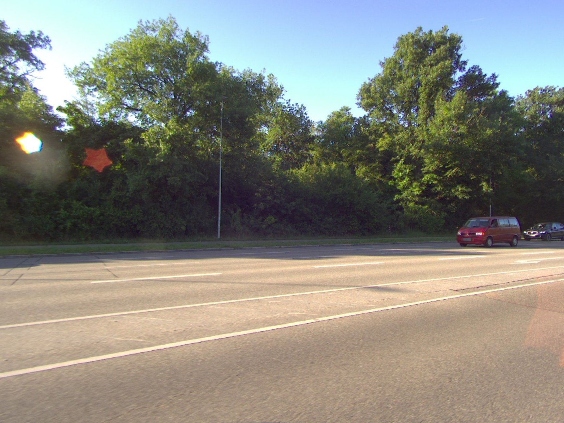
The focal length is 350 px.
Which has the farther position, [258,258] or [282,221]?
[282,221]

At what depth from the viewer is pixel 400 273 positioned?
9197mm

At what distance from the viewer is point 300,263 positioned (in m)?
10.5

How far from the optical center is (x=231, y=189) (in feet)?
99.9

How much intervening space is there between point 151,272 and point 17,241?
15.2m

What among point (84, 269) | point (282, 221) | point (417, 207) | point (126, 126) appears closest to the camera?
point (84, 269)

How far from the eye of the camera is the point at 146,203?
2308 centimetres

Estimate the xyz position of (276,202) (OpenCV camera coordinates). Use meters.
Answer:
(-0.46, -0.69, 28.05)

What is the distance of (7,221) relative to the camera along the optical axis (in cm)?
1925

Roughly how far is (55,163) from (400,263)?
21.6 metres

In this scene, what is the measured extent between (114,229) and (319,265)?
57.0ft

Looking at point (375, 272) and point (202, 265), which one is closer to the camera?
point (375, 272)

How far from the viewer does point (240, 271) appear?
8837 millimetres

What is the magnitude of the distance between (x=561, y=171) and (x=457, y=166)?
12998 mm

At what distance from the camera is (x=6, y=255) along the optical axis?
44.8 ft

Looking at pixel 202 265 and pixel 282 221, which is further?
pixel 282 221

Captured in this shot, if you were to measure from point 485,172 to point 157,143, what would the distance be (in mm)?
31787

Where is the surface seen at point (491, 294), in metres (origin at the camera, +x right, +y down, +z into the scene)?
(4.04, 1.55, 6.80)

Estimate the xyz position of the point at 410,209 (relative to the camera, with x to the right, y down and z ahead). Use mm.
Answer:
(13570, -223, 37106)

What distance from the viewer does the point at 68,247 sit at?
643 inches

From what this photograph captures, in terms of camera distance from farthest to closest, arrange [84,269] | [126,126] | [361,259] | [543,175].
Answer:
[543,175] → [126,126] → [361,259] → [84,269]

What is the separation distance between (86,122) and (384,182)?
30491mm

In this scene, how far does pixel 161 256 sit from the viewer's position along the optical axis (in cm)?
1272
